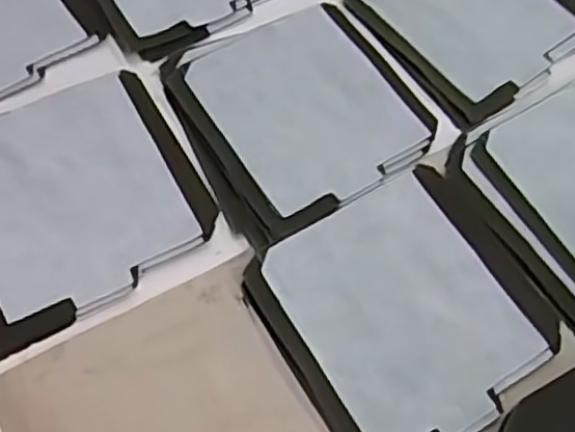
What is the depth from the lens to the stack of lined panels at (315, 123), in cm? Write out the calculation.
Edge pixels: (223, 177), (393, 68)
Actual span across the line of sight ≈ 12.3 cm
Span in the image = √((393 - 223)² + (177 - 68)²) = 202 px
Focal length ≈ 740 px
Distance = focal length × actual span / span in the image = 740 × 12.3 / 202 = 45.1 cm
